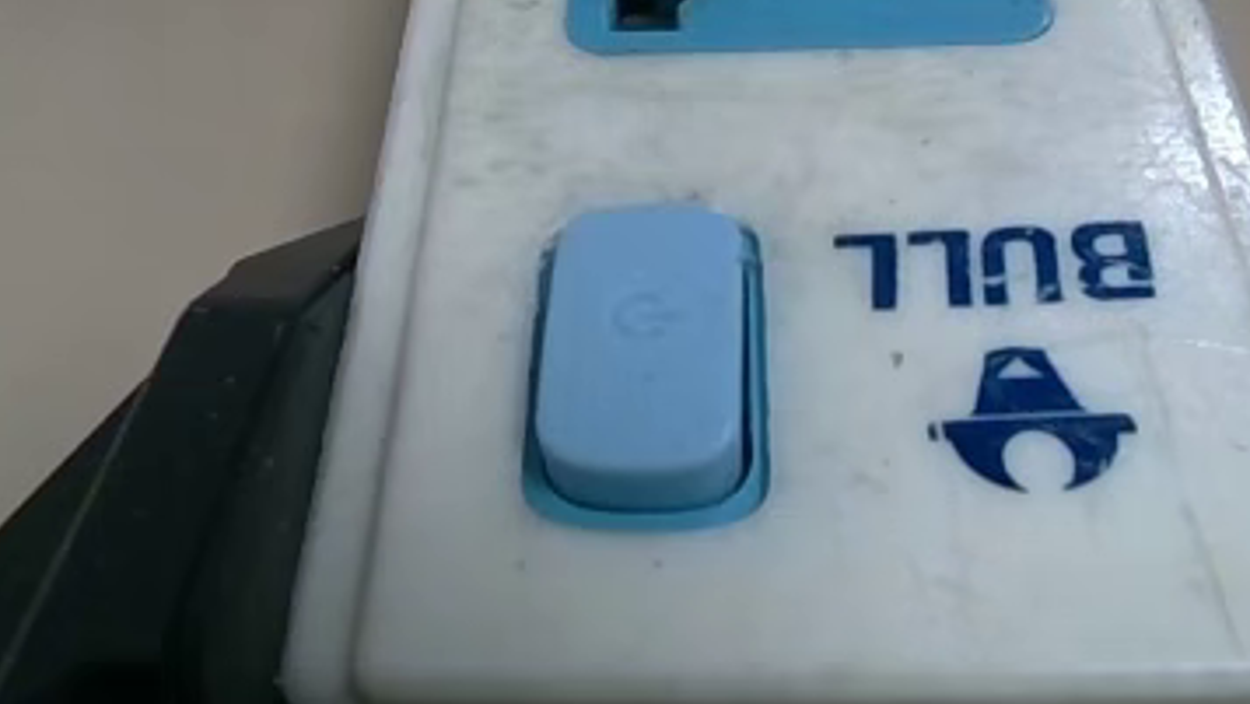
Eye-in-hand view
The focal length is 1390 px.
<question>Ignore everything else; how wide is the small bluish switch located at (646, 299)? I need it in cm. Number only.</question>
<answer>1.1</answer>
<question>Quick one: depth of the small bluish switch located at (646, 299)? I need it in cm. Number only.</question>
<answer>7.5</answer>
